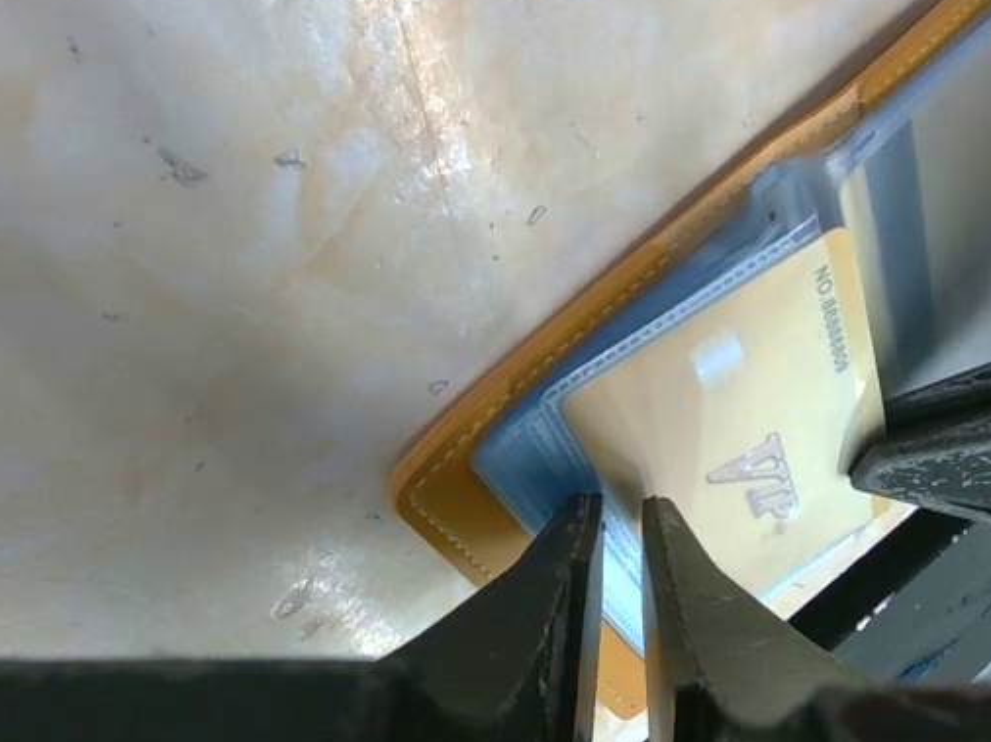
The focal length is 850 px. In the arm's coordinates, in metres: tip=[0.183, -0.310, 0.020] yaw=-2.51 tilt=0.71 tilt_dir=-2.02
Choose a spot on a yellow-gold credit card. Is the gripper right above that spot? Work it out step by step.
Yellow-gold credit card: at (723, 423)
Going straight down, the gripper lands at: (613, 519)
Error right in the image ≈ 0.021 m
Error up in the image ≈ 0.014 m
Image right, in the arm's axes = (cos(yaw), sin(yaw)) = (cos(-2.51), sin(-2.51)) = (-0.807, -0.590)
Image up, in the arm's axes = (-sin(yaw), cos(yaw)) = (0.590, -0.807)
Move = error right × image right + error up × image up = 0.021 × (-0.807, -0.590) + 0.014 × (0.590, -0.807) = (-0.009, -0.024) m
Target = tip + move = (0.183, -0.310) + (-0.009, -0.024) = (0.174, -0.334) m
Length of the move = √((-0.009)² + (-0.024)²) = 0.026 m
Lined up (within 0.02 m)? 0.026 ≥ 0.02, so no
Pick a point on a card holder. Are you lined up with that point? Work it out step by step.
Card holder: at (445, 502)
Going straight down, the gripper lands at: (613, 519)
Error right in the image ≈ -0.029 m
Error up in the image ≈ 0.013 m
Image right, in the arm's axes = (cos(yaw), sin(yaw)) = (cos(-2.51), sin(-2.51)) = (-0.807, -0.590)
Image up, in the arm's axes = (-sin(yaw), cos(yaw)) = (0.590, -0.807)
Move = error right × image right + error up × image up = -0.029 × (-0.807, -0.590) + 0.013 × (0.590, -0.807) = (0.031, 0.007) m
Target = tip + move = (0.183, -0.310) + (0.031, 0.007) = (0.214, -0.303) m
Length of the move = √(0.031² + 0.007²) = 0.032 m
Lined up (within 0.02 m)? 0.032 ≥ 0.02, so no
